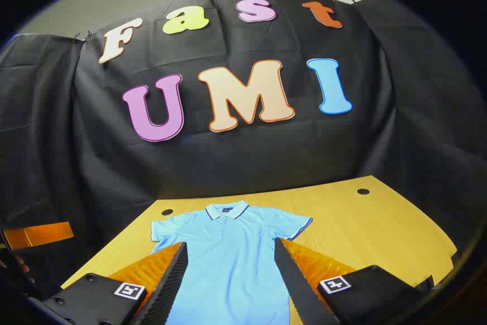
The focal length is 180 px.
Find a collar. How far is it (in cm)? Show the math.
Pixel: (214, 209)
Endpoints: (207, 212), (245, 209)
Size in the image = sqrt((245 - 207)^2 + (212 - 209)^2) = 38 px
True size ≈ 15.1 cm
Depth = focal length * true size / size in the image = 180 * 15.1 / 38 = 71.5 cm
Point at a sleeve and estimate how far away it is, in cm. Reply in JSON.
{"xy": [286, 223], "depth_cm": 53.2}
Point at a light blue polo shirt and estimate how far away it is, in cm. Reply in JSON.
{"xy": [226, 300], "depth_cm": 27.9}
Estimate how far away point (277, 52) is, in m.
0.612
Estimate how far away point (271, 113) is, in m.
0.701
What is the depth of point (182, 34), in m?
0.589
